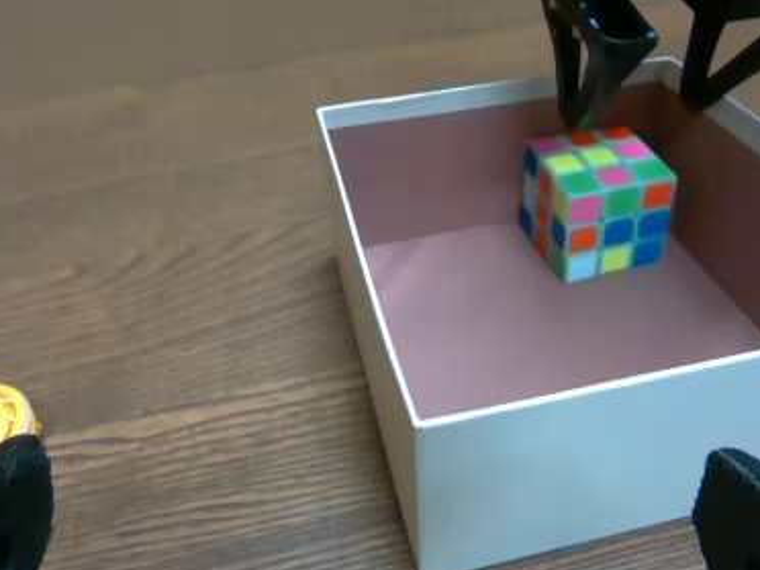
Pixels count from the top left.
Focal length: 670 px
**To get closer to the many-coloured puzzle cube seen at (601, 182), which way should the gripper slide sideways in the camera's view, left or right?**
right

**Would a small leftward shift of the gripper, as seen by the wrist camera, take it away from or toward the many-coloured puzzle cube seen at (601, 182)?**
away from

